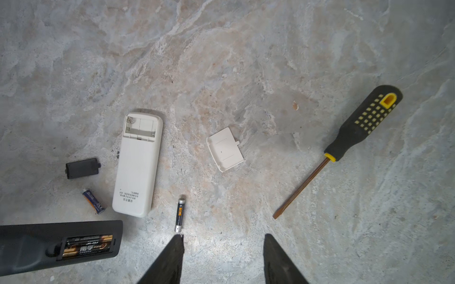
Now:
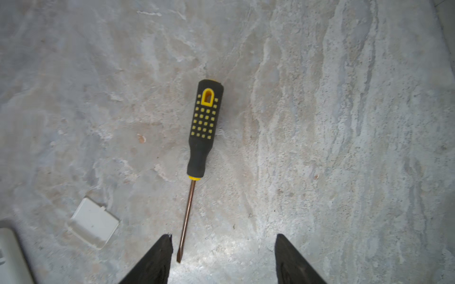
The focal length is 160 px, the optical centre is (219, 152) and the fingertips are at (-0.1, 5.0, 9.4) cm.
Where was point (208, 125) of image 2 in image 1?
[375, 122]
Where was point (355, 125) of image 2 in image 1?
out of view
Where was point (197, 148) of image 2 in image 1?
[354, 135]
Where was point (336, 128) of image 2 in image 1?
out of view
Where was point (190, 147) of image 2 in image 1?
[341, 132]
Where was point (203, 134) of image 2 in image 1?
[366, 127]
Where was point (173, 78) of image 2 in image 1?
[347, 72]
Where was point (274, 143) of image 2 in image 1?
[409, 168]
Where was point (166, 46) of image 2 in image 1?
[354, 45]
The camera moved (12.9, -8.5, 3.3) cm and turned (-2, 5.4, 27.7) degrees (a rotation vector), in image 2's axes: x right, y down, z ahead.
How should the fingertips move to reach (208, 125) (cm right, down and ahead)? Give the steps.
In image 1: (375, 122)
Lens distortion: small
Without the rotation = (375, 122) rotated by (2, -5.4, -27.7) degrees = (320, 57)
Parallax in x = 320 - 208 = 112 px
Pixels from centre = 320 - 219 = 101 px
Depth = (focal length * move right - pixels from centre * move ahead) / parallax = (160 * 12.9 - 101 * 3.3) / 112 = (2064 - 333.3) / 112 = 1730.7 / 112 = 15.5 cm
Right of the camera = (x - centre x) * depth / focal length = (208 - 219) * 15.5 / 160 = -1.1 cm
Down from the camera = (y - centre y) * depth / focal length = (125 - 152) * 15.5 / 160 = -2.6 cm
Offset = (right, down, depth) - fingertips = (-1.1, -2.6, 15.5) - (-0.1, 5.0, 9.4) = (-1.0, -7.6, 6.1) cm
Is that point where the fingertips would close? no
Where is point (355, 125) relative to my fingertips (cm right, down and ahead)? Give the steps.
In image 1: out of view, so can't triangulate
Estimated depth ~ 17.7 cm
Right of the camera = (x - centre x) * depth / focal length = (355 - 219) * 17.7 / 160 = 15.0 cm
Down from the camera = (y - centre y) * depth / focal length = (125 - 152) * 17.7 / 160 = -3.0 cm
Offset = (right, down, depth) - fingertips = (15.0, -3.0, 17.7) - (-0.1, 5.0, 9.4) = (15.1, -8.0, 8.3) cm
Is that point where the fingertips would close? no
